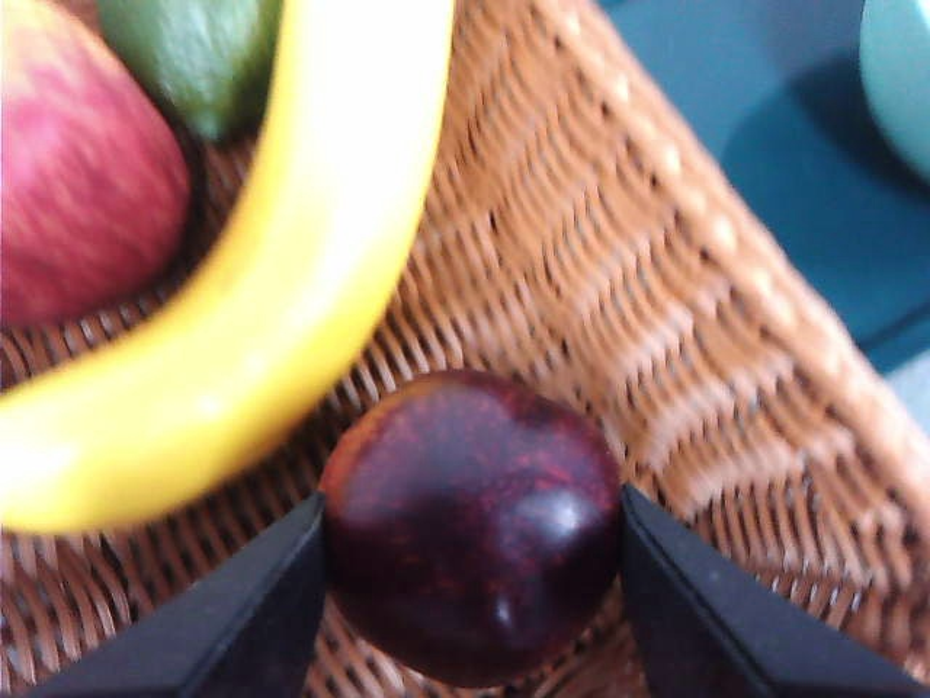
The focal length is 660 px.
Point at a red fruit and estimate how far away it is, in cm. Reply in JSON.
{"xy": [80, 162], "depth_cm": 13.2}
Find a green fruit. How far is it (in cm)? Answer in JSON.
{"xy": [205, 50], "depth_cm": 16.0}
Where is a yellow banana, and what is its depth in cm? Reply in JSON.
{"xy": [292, 291], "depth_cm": 14.2}
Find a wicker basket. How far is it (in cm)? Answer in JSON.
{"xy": [698, 365], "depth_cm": 15.0}
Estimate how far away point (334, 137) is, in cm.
14.5
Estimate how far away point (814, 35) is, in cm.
22.6
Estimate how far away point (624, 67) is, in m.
0.149
